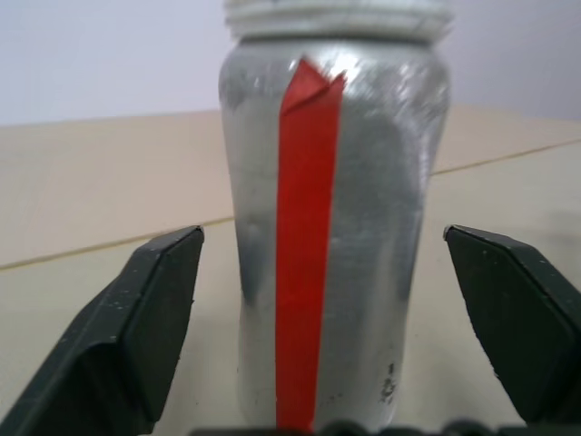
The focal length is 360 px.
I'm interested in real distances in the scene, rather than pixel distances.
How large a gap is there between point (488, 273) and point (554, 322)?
0.021m

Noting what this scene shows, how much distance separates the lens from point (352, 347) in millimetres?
74

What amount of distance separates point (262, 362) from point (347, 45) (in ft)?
0.223

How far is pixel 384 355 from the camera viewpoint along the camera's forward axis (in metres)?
0.080

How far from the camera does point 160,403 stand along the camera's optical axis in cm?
6.9

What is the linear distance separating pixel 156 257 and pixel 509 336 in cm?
7.4

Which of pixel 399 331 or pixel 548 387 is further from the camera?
pixel 399 331

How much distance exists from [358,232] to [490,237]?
0.040m

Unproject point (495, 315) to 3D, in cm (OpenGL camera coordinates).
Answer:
(4.5, -2.2, -7.8)

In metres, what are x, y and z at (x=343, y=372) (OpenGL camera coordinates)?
(0.011, -0.033, -0.075)

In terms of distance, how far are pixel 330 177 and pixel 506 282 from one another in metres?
0.045

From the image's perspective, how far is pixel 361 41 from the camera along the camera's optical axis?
6.6 centimetres

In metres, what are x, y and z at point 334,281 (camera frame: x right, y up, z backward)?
(0.008, -0.012, -0.068)

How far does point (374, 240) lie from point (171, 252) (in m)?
0.042

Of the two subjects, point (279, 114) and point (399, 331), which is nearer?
point (279, 114)

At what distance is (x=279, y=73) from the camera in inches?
2.40

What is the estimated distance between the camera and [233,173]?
7.3cm

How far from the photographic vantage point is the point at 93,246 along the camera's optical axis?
212 mm

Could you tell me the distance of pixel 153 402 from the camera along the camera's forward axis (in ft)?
0.216

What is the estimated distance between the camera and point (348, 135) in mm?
61
